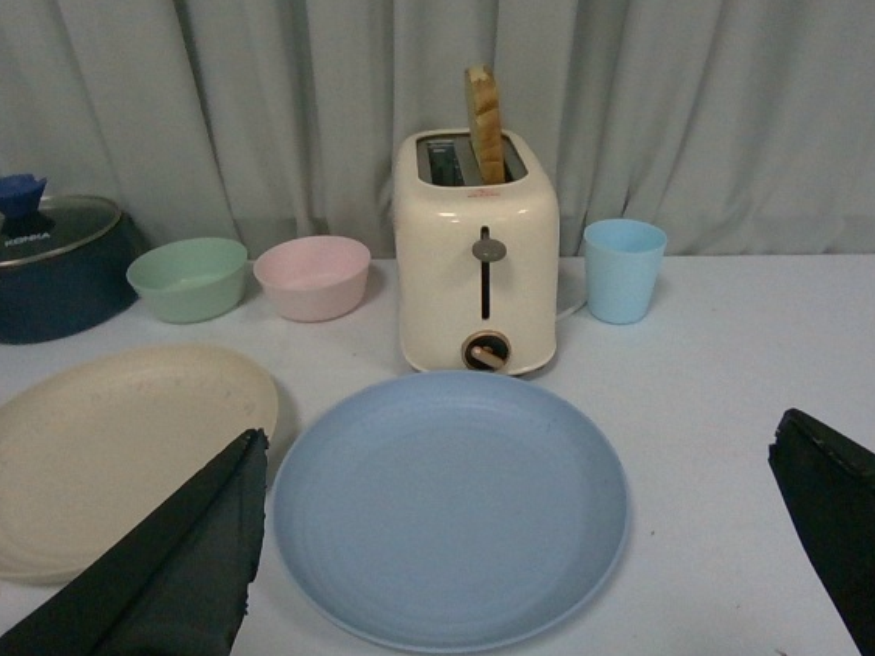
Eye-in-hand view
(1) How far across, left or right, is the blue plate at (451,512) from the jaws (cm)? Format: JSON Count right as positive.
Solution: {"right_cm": -0.4}
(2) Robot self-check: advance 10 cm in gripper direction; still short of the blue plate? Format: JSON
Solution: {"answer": true}
